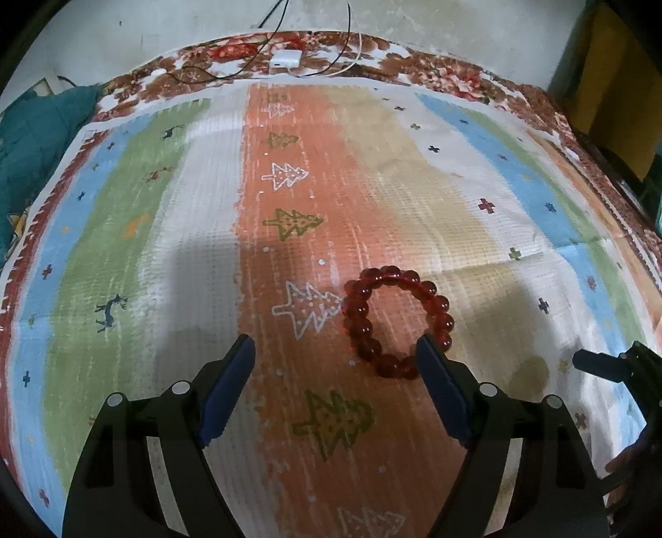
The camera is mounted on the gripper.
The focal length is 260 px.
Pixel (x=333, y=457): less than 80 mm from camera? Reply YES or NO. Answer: NO
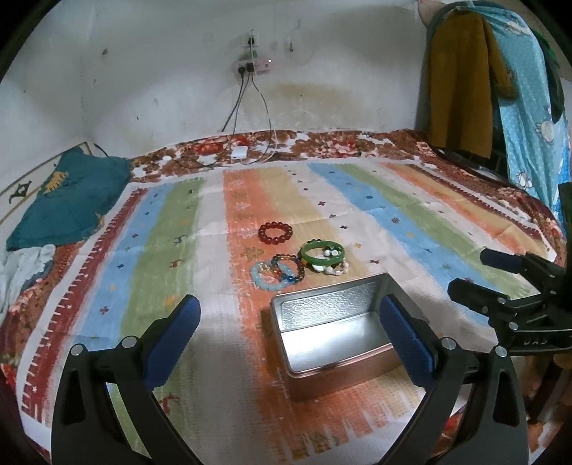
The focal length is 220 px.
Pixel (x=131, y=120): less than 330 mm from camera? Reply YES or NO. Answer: NO
